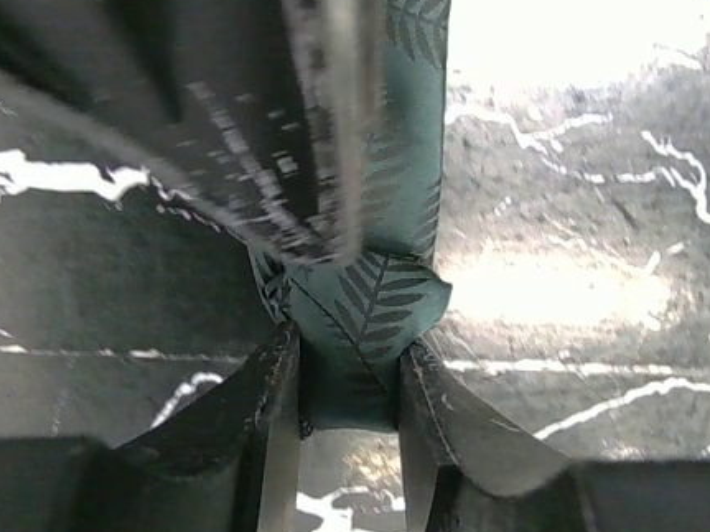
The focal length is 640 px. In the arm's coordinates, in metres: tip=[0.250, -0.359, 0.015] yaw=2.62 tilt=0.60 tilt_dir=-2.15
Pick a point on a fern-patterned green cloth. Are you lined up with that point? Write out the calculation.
Fern-patterned green cloth: at (363, 310)
Going straight down, the gripper lands at: (355, 341)
Offset right in the image ≈ 0.002 m
Offset up in the image ≈ 0.011 m
Image right, in the arm's axes = (cos(yaw), sin(yaw)) = (cos(2.62), sin(2.62)) = (-0.867, 0.498)
Image up, in the arm's axes = (-sin(yaw), cos(yaw)) = (-0.498, -0.867)
Move = offset right × image right + offset up × image up = 0.002 × (-0.867, 0.498) + 0.011 × (-0.498, -0.867) = (-0.007, -0.009) m
Target = tip + move = (0.250, -0.359) + (-0.007, -0.009) = (0.243, -0.368) m
Length of the move = √((-0.007)² + (-0.009)²) = 0.011 m
Lined up (within 0.02 m)? 0.011 < 0.02, so yes
